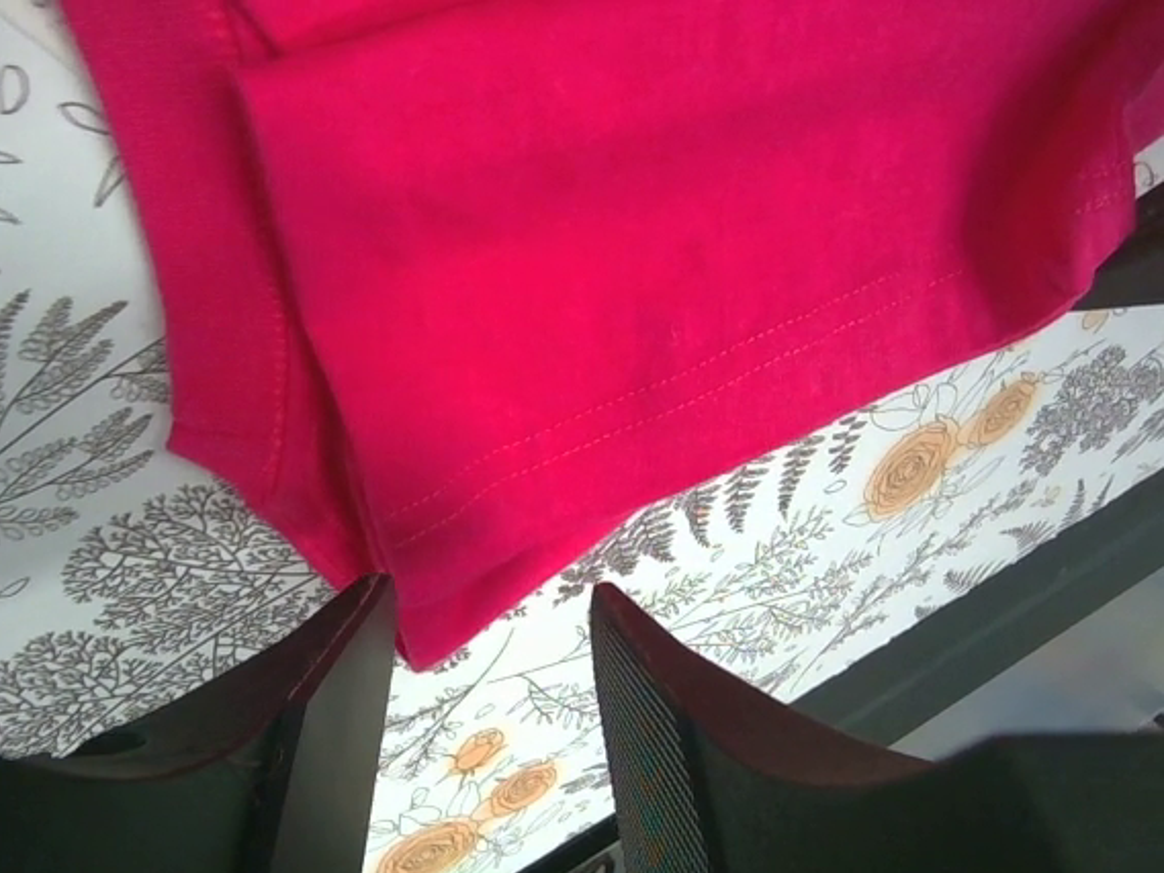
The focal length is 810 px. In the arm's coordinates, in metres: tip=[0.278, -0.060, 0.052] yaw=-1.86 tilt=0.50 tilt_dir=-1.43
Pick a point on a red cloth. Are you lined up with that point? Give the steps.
Red cloth: pixel (512, 266)
Going straight down, the gripper lands at: (449, 540)
Gap right in the image ≈ 0.018 m
Gap up in the image ≈ 0.050 m
Image right, in the arm's axes = (cos(yaw), sin(yaw)) = (cos(-1.86), sin(-1.86)) = (-0.285, -0.958)
Image up, in the arm's axes = (-sin(yaw), cos(yaw)) = (0.958, -0.285)
Move = gap right · image right + gap up · image up = 0.018 · (-0.285, -0.958) + 0.050 · (0.958, -0.285) = (0.043, -0.031) m
Goal = tip + move = (0.278, -0.060) + (0.043, -0.031) = (0.321, -0.091) m
Distance to move = √(0.043² + (-0.031)²) = 0.053 m
Lined up (within 0.02 m)? 0.053 ≥ 0.02, so no
